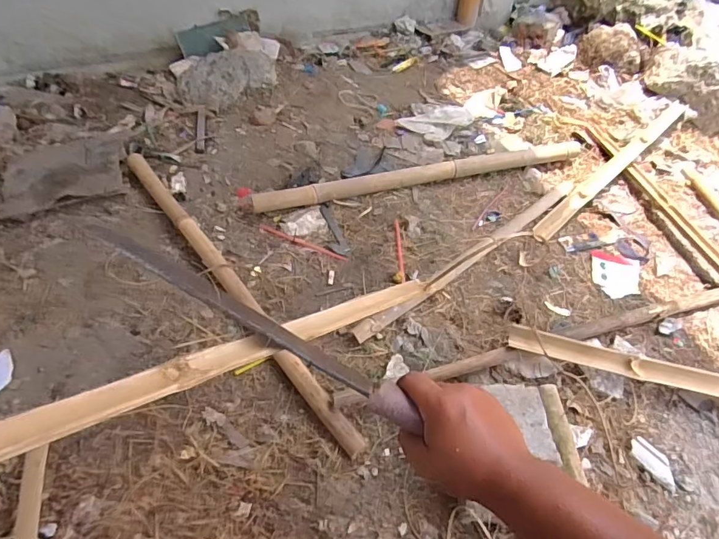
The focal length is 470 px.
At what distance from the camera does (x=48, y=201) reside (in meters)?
1.131

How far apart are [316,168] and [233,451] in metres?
0.730

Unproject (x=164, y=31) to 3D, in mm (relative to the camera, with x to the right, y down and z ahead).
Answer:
(-630, -776, 1599)

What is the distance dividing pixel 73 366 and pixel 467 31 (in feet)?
5.708

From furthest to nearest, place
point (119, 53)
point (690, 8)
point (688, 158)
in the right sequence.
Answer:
1. point (690, 8)
2. point (119, 53)
3. point (688, 158)

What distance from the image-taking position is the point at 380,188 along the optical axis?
1200 millimetres

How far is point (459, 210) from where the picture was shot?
1.189 m

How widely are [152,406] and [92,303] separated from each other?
27.1cm

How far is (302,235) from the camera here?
1126mm

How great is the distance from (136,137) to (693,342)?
56.70 inches

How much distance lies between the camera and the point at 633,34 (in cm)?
163.5

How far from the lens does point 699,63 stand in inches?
55.71

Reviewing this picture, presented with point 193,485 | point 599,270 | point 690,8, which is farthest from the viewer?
point 690,8

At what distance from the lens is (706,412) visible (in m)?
0.833

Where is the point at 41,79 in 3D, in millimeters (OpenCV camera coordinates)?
(-956, -576, 1510)

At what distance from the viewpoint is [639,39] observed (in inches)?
64.71

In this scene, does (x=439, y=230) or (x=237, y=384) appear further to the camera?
(x=439, y=230)

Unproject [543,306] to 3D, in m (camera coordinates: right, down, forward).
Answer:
(0.395, 0.079, 0.987)

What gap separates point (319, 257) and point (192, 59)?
35.96 inches

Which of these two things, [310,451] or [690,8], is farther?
[690,8]

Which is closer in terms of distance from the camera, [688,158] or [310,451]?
[310,451]

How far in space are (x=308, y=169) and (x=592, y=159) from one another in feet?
2.741

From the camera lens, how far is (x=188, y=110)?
1.456 meters
